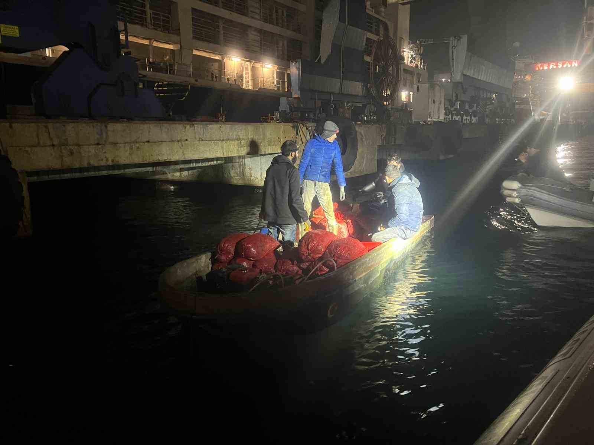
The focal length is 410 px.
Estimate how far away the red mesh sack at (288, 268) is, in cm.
498.8
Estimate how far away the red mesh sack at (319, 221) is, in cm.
725.8
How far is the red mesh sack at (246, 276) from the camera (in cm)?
466.8
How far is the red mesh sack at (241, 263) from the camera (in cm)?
493.8
